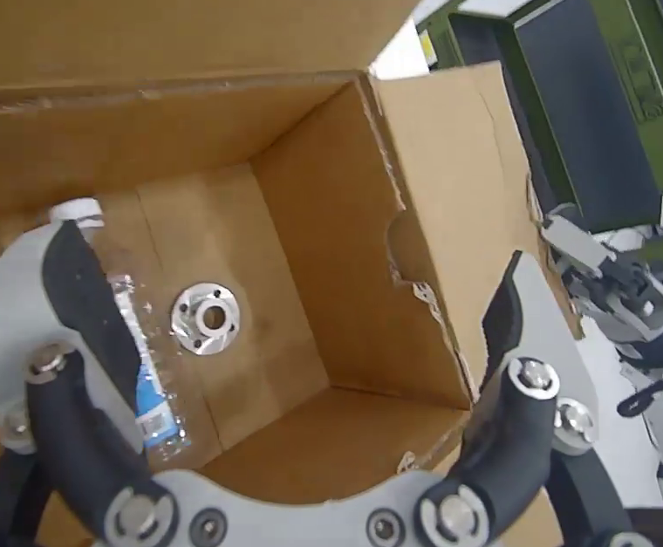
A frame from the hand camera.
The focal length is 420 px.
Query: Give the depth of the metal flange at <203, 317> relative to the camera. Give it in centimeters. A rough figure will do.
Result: 33 centimeters
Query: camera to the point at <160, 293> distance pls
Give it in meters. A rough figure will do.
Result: 0.32 meters
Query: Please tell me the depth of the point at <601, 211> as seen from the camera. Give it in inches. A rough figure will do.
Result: 47 inches
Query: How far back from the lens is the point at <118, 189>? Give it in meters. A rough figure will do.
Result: 0.30 meters
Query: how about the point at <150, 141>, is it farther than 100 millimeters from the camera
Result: yes
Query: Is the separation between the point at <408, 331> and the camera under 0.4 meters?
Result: yes
